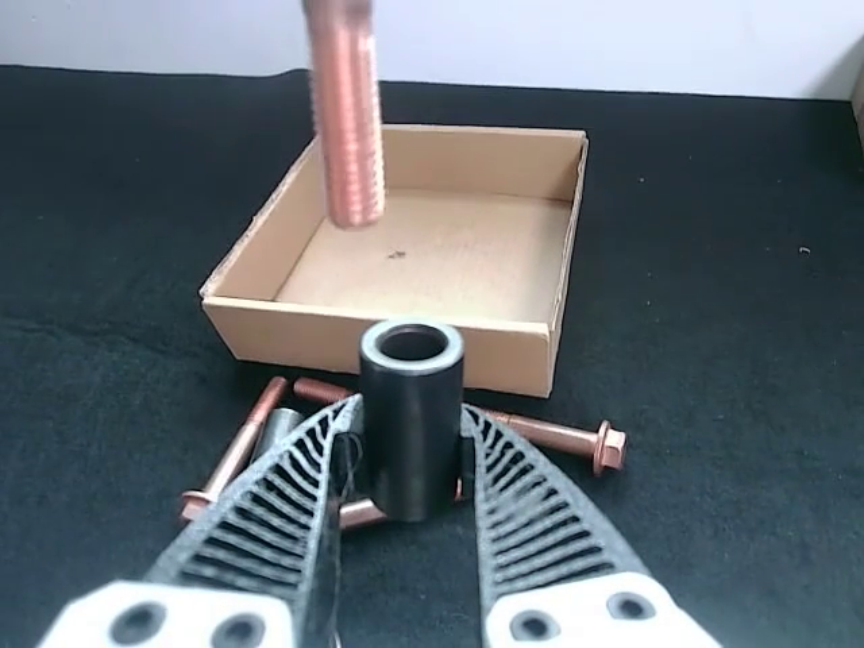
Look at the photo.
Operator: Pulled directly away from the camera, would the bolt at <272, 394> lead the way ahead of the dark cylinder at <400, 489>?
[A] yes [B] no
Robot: A
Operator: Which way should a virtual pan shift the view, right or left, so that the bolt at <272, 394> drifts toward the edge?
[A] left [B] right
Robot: B
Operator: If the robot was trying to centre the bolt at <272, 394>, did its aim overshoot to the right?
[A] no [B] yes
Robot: B
